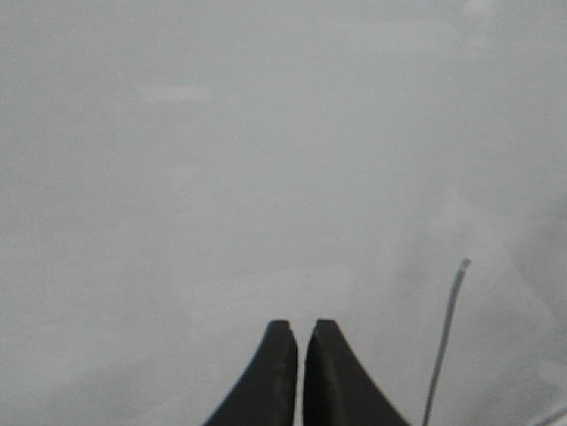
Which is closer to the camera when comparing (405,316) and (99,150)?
(99,150)

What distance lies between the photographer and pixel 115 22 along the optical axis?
0.130m

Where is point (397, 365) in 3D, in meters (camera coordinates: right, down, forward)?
(0.046, 0.062, 0.230)

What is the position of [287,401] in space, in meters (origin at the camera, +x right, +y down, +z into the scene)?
(0.001, 0.028, 0.084)

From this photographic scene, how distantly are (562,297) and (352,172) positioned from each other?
17.5 cm

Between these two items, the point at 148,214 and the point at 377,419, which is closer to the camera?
the point at 377,419

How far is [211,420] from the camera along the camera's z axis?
0.077 m

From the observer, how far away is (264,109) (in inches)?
6.17

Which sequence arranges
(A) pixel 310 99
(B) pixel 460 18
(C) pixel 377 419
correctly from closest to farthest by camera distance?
(C) pixel 377 419, (A) pixel 310 99, (B) pixel 460 18

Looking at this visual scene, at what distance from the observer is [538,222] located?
25.3cm

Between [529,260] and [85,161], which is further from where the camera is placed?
[529,260]

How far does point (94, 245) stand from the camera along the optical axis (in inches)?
5.69

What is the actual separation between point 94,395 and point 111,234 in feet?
0.152

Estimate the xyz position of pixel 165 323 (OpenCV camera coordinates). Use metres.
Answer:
(-0.033, 0.031, 0.163)

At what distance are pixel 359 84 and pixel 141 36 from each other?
6.8 cm

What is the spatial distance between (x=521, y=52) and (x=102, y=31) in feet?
0.497

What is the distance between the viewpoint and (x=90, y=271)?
14.6 cm

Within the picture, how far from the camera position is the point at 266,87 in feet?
0.509

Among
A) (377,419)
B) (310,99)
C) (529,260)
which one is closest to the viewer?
(377,419)

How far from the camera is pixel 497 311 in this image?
259 mm

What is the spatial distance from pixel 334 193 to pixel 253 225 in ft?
0.099

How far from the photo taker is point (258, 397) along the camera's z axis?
8.4 centimetres

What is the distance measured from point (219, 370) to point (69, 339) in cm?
4.9
